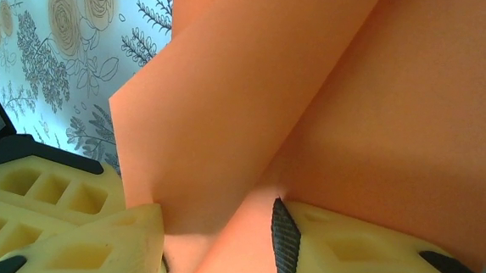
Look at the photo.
The camera is separated from the orange sheet at column 203, row 116 by 8 cm.
Pointing the TCP at the orange sheet at column 203, row 116 means moving it in the image up.
